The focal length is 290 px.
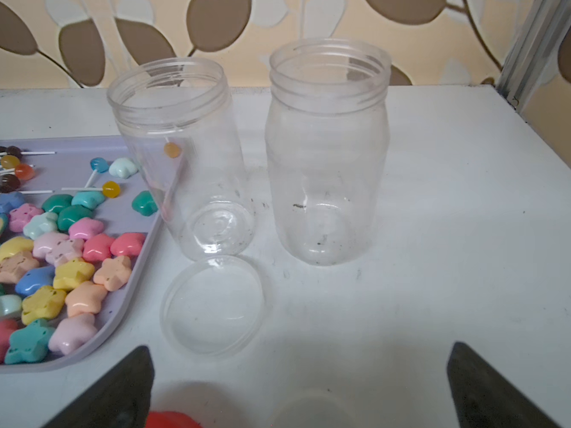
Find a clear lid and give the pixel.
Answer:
[212,303]

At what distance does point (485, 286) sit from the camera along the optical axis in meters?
0.197

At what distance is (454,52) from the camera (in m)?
0.417

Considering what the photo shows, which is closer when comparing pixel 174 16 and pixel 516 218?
pixel 516 218

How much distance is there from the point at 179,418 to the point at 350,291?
119mm

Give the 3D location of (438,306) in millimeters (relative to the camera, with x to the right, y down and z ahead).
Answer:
(102, 56, 190)

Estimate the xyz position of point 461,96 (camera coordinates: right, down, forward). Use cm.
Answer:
(24.3, -15.2, 38.2)

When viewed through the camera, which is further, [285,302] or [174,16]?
[174,16]

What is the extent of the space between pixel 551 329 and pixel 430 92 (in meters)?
0.322

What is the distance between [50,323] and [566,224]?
0.392 metres

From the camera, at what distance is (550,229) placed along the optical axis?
8.91 inches

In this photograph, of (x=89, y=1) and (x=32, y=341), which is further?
(x=89, y=1)

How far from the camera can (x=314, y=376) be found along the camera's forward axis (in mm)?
168

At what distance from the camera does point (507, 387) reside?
0.077 metres

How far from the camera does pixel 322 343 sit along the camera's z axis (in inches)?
7.09

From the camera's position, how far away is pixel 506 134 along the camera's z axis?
0.310 meters

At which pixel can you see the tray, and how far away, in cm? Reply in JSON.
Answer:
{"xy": [76, 146], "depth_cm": 33.4}

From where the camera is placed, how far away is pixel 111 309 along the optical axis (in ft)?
0.668

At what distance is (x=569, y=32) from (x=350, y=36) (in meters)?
0.263
